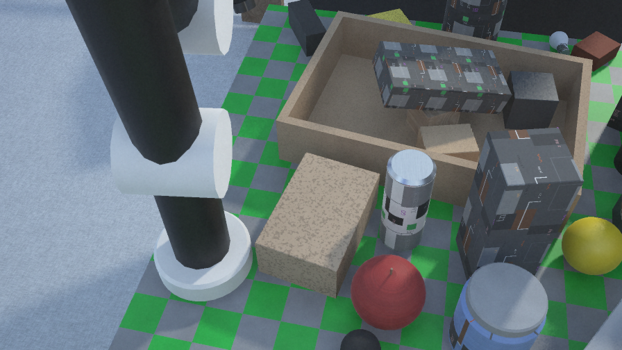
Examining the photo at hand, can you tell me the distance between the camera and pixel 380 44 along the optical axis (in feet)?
2.61

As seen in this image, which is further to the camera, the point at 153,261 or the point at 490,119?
the point at 490,119

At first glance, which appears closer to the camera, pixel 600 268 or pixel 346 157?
pixel 600 268

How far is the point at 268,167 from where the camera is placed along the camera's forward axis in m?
0.82

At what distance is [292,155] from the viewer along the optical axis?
2.658 ft

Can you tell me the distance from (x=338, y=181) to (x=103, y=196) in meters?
1.41

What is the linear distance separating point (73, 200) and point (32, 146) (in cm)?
32.2

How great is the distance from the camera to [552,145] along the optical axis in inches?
22.57

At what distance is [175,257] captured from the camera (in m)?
0.68

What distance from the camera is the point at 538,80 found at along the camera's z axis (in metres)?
0.83

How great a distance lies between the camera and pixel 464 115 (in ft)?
2.86

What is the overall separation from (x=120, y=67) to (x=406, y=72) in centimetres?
43.3

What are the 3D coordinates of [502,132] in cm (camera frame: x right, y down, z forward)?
(19.1, -4.2, 58.5)

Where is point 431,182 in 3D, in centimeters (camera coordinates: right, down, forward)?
(12.9, 0.9, 63.2)

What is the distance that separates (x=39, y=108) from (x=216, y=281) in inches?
72.25

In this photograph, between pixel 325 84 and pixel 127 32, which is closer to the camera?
pixel 127 32

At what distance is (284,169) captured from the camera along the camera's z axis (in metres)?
0.81

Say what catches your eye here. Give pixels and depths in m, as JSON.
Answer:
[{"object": "jar", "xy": [499, 310], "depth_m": 0.558}, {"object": "box", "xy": [318, 224], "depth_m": 0.676}, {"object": "block", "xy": [305, 26], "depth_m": 0.956}]
